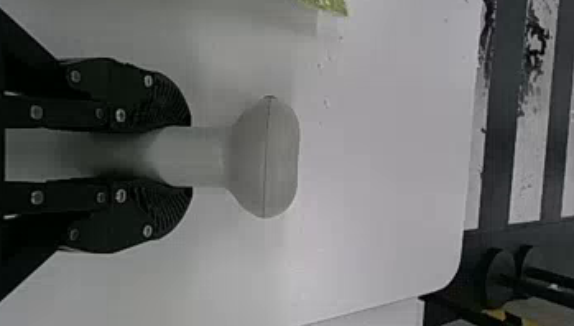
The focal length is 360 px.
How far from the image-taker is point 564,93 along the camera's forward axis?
2.267 metres

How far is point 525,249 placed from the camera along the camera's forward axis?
6.915 feet

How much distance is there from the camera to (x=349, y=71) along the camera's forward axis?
0.971ft

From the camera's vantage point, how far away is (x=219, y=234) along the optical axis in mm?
247

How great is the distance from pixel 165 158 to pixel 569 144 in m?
2.973

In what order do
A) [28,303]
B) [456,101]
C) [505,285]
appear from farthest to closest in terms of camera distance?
[505,285]
[456,101]
[28,303]

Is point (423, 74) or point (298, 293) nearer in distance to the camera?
point (298, 293)

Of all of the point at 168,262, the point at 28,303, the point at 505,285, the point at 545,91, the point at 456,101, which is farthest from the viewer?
the point at 545,91

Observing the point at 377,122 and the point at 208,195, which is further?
the point at 377,122

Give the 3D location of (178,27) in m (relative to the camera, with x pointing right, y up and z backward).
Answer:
(-0.067, 0.084, -0.221)

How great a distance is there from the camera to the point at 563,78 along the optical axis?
2240 mm

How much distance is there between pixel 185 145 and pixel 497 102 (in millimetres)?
2030

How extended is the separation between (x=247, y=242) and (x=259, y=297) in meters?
0.044

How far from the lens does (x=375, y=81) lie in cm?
31.3

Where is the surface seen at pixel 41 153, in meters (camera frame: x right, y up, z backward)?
(-0.127, 0.005, -0.190)

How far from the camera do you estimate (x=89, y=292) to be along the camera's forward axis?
20.8 cm

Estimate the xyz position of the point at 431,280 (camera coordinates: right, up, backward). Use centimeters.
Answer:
(15.5, -12.6, -37.8)

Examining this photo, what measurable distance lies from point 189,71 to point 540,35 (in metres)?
2.499

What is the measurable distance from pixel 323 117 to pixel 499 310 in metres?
2.146

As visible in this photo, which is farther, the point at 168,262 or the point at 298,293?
the point at 298,293

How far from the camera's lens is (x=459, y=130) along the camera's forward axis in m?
0.385

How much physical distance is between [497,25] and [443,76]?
1.805m

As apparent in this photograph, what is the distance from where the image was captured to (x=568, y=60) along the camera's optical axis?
226.2 centimetres
